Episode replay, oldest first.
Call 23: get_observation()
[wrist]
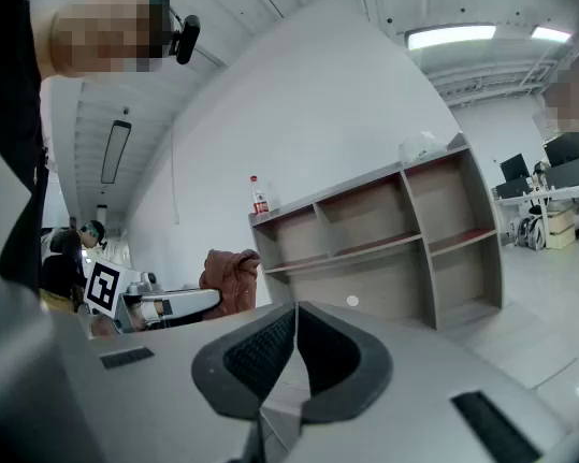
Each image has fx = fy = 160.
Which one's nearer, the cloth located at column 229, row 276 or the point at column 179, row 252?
The cloth located at column 229, row 276.

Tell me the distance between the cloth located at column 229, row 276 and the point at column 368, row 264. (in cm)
The distance is about 56.8 cm.

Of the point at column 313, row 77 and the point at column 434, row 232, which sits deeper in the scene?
The point at column 313, row 77 sits farther back.

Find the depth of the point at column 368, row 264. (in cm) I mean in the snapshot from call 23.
Around 61.1 cm.

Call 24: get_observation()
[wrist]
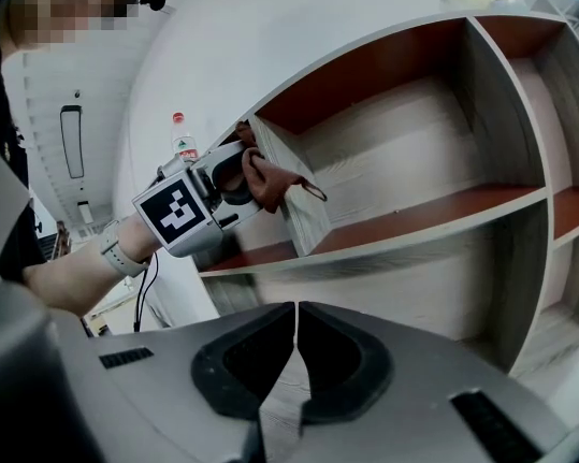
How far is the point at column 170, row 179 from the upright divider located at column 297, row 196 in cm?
Looks like 15.8 cm.

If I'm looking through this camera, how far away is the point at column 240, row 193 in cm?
I'd estimate 18.2 cm.

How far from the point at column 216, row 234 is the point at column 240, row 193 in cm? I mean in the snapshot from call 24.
Approximately 5.5 cm.

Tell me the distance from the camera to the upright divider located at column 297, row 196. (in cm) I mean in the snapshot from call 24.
It's roughly 22.8 cm from the lens.

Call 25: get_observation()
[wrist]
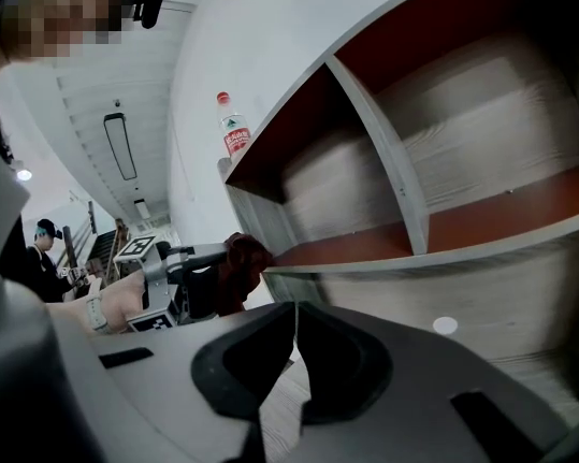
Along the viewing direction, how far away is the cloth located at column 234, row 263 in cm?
Roughly 24.3 cm from the viewpoint.

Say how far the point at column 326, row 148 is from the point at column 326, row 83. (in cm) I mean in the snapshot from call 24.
Estimated: 12.7 cm.

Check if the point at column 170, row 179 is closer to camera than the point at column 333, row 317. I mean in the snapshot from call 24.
No.

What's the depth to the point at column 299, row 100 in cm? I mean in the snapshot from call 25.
16.4 cm, roughly.

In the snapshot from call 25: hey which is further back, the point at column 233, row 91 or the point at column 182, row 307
It's the point at column 233, row 91.

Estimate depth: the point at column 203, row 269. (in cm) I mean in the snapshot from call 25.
Roughly 25.5 cm from the viewpoint.

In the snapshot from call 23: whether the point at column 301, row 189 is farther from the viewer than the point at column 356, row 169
Yes.

